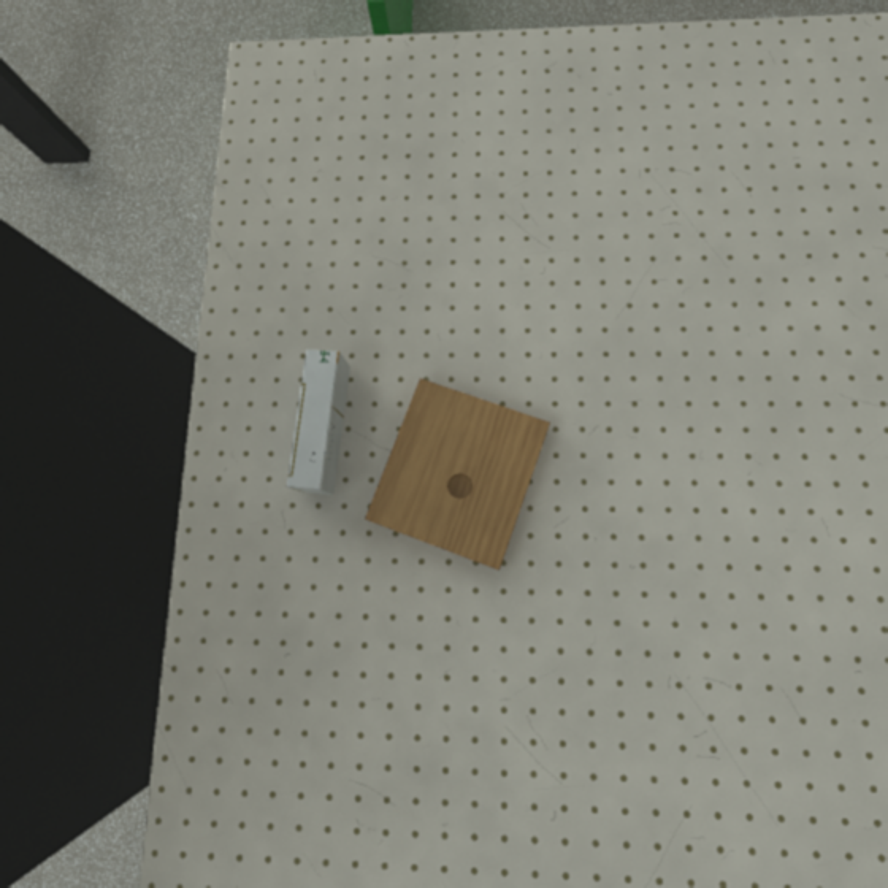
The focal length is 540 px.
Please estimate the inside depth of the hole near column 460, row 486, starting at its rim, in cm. 0.5 cm.
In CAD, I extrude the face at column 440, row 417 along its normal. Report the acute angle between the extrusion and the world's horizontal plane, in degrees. 90 deg.
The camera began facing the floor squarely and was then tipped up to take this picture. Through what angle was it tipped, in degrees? 11 deg.
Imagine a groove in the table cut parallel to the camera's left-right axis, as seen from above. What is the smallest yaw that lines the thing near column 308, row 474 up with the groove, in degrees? 85 deg.
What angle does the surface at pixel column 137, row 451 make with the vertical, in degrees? 0 deg.
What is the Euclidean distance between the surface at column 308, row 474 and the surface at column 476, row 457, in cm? 8.8 cm.
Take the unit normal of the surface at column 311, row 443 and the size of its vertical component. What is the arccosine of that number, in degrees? 0 deg.
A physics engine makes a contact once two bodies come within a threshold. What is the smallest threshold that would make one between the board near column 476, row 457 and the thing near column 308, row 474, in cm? 2.3 cm.
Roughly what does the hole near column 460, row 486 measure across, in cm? 1.3 cm.
